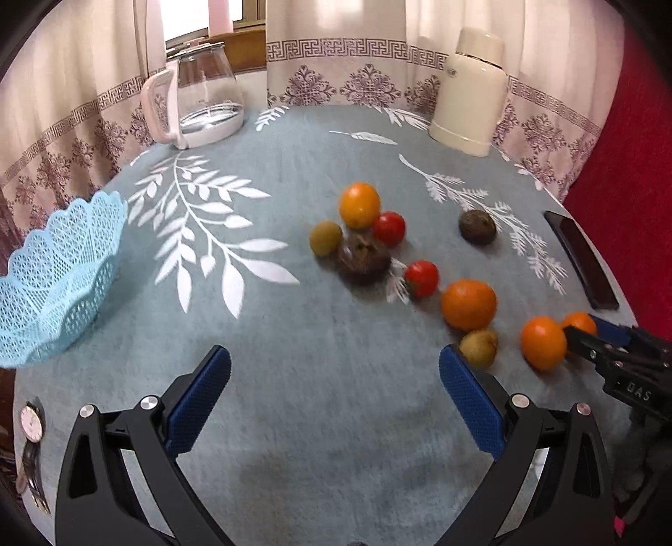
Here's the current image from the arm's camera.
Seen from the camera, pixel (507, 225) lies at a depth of 24.9 centimetres.
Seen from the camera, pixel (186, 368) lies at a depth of 13.8 centimetres.
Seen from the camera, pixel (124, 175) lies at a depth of 30.5 centimetres.
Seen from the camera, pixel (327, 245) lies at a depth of 19.5 centimetres.
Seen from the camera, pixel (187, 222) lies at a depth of 23.2 centimetres.
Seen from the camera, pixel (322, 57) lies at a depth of 44.3 centimetres.
